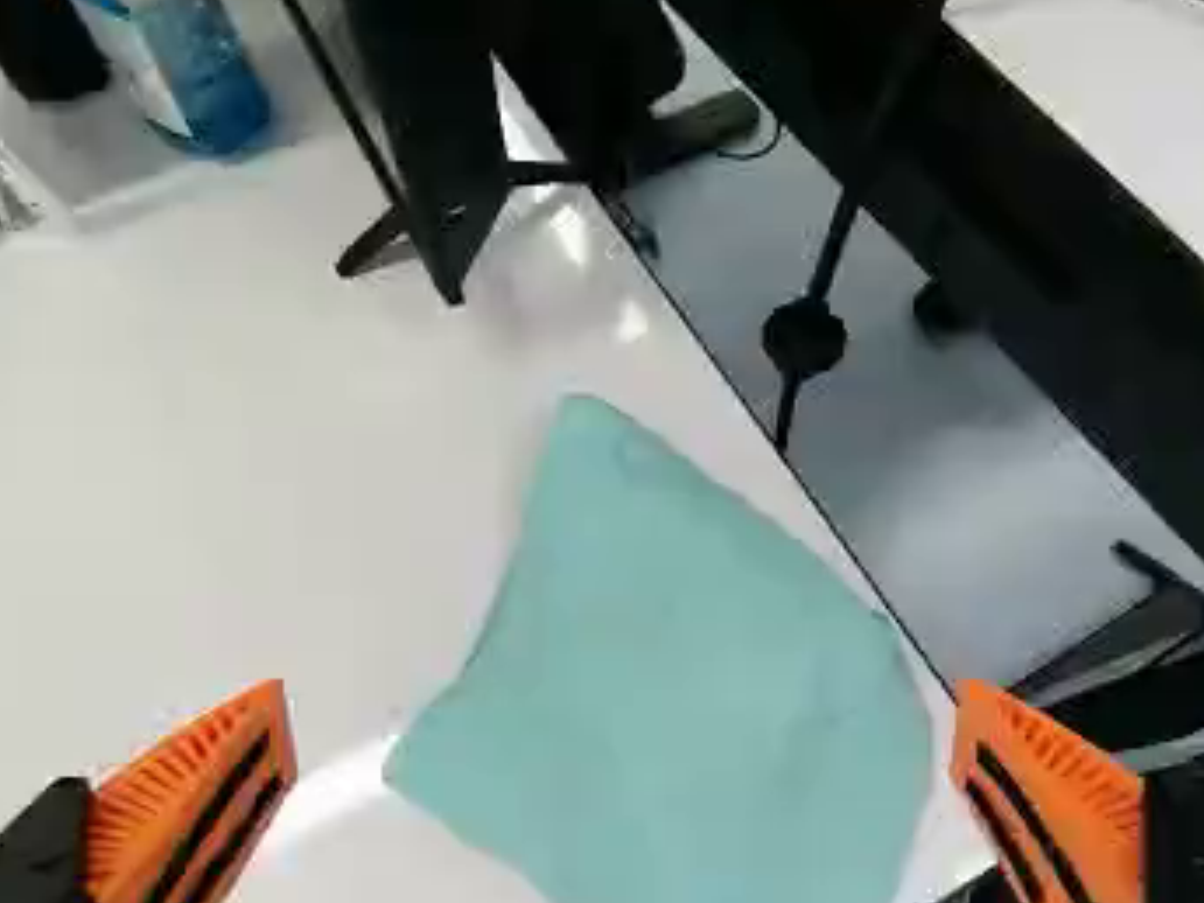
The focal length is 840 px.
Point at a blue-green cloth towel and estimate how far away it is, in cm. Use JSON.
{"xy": [684, 726], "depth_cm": 36.6}
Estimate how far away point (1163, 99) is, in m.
0.300
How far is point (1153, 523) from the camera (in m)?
1.253
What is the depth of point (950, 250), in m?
0.447
